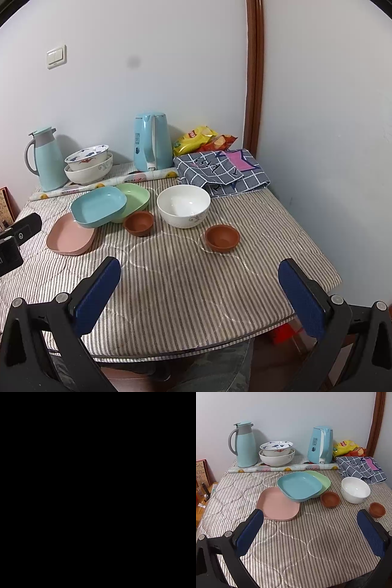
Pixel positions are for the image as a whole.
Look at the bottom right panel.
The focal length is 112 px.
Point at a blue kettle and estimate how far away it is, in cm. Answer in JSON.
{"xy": [321, 444], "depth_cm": 54.6}
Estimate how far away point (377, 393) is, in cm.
52.0
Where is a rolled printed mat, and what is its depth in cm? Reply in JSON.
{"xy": [283, 467], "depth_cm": 53.7}
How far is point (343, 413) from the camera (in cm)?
61.7
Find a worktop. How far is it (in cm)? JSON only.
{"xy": [305, 542], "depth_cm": 27.3}
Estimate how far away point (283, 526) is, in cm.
30.7
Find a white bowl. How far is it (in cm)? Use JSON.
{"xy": [355, 490], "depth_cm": 44.1}
